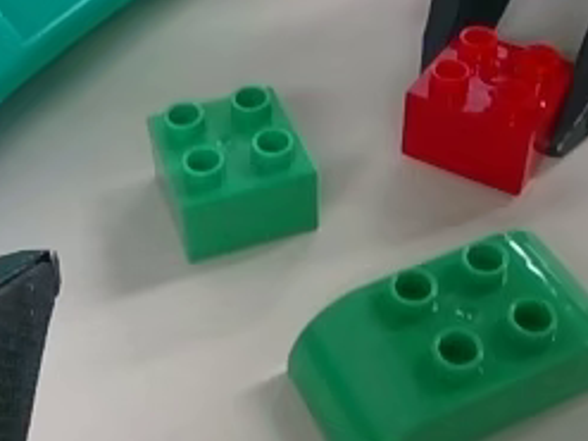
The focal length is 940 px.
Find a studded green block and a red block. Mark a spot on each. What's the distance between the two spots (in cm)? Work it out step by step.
Studded green block: pixel (236, 168), depth ≈ 20.7 cm
Red block: pixel (484, 106), depth ≈ 21.2 cm
Difference across the image ≈ 5.7 cm
Depth difference = 21.2 − 20.7 = 0.5 cm
Straight-line distance = √(difference across the image² + depth difference²) = √(5.7² + 0.5²) = 5.7 cm
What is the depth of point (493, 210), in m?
0.212
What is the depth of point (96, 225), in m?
0.215
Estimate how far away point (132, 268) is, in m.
0.205
